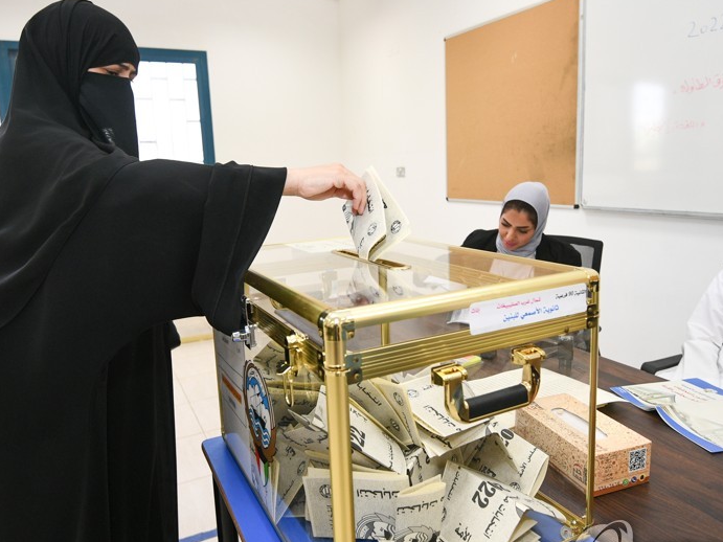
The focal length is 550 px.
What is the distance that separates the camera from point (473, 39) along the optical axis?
3555mm

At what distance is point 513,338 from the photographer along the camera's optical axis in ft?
2.26

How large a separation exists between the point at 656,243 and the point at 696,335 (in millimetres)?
734

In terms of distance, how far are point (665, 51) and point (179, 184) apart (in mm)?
2405

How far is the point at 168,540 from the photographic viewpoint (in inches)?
50.9

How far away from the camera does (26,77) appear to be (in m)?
1.07

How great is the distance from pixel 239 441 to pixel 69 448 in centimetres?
28

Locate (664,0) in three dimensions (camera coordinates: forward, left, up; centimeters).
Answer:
(231, -136, 121)

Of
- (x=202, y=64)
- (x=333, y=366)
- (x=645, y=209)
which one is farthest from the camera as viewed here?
(x=202, y=64)

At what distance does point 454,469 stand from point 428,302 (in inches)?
11.6

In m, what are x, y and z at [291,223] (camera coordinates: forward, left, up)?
(5.53, 0.68, 0.47)

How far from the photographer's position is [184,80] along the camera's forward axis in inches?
202

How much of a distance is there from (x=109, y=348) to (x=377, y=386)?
442mm

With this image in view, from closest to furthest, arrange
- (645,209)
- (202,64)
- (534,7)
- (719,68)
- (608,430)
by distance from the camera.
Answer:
(608,430) < (719,68) < (645,209) < (534,7) < (202,64)

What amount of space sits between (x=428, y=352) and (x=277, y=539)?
0.44m

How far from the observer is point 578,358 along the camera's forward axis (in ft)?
2.54

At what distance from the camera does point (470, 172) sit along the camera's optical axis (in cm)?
376

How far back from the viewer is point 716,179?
2.19 metres

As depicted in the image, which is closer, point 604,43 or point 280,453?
point 280,453

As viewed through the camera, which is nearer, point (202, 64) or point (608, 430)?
point (608, 430)

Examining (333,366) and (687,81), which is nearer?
(333,366)

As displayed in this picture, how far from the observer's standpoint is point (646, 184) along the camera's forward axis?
251 centimetres

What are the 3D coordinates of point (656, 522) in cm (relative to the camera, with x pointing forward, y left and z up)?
(81, -46, -39)
